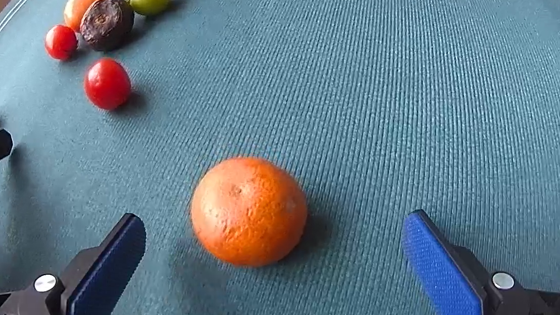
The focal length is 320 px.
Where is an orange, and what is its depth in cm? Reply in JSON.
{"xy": [248, 208], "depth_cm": 9.5}
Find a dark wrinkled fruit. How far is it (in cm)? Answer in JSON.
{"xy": [108, 19], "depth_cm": 19.4}
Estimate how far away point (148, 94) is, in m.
0.173
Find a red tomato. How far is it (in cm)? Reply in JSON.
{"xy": [108, 87], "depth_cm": 15.6}
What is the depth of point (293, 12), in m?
0.197
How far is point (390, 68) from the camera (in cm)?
15.8
